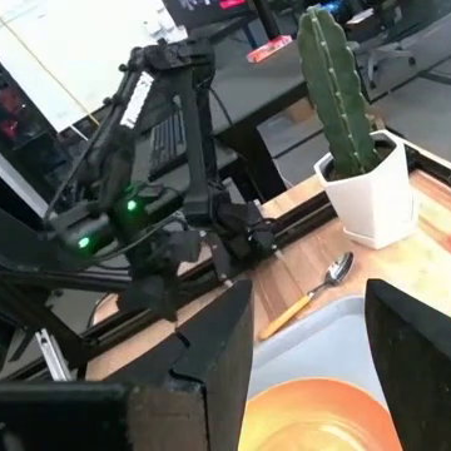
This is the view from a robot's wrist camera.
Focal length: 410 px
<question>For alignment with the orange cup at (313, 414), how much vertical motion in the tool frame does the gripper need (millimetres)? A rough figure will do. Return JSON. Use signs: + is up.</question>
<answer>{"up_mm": -322}</answer>
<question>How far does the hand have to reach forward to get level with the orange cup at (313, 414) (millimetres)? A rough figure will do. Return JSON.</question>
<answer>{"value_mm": 272}</answer>
